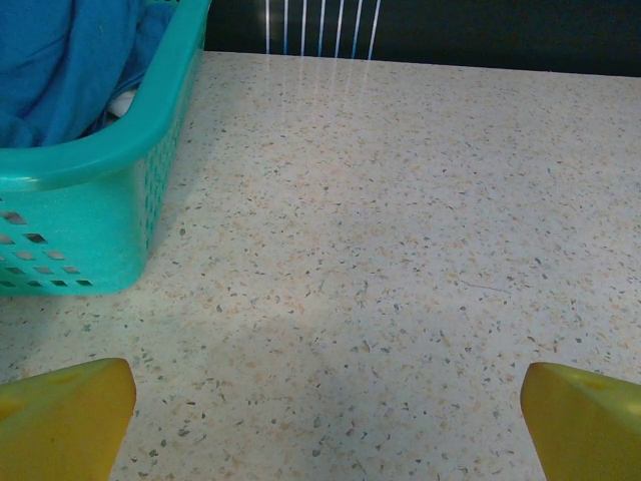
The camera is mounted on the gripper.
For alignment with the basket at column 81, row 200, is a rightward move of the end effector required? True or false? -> false
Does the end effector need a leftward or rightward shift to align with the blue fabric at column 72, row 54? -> left
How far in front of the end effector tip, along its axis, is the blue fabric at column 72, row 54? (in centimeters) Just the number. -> 15.9
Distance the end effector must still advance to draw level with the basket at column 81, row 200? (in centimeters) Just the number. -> 4.5
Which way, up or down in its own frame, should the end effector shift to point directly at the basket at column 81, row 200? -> up
